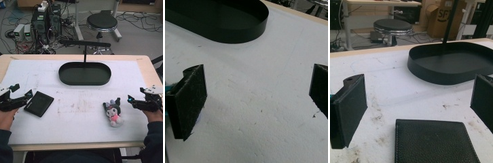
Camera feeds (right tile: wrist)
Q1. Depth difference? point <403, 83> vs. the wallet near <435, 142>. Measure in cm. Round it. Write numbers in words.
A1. Twelve centimetres

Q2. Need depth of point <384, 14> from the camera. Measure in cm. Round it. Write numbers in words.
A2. One hundred eighty-five centimetres

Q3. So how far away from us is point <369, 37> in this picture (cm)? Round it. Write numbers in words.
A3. Two hundred twenty-four centimetres

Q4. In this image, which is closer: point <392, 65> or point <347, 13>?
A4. Point <392, 65>

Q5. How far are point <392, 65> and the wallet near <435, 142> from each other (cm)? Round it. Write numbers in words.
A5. Twenty-two centimetres

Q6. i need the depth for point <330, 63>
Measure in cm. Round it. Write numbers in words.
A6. Thirty-three centimetres

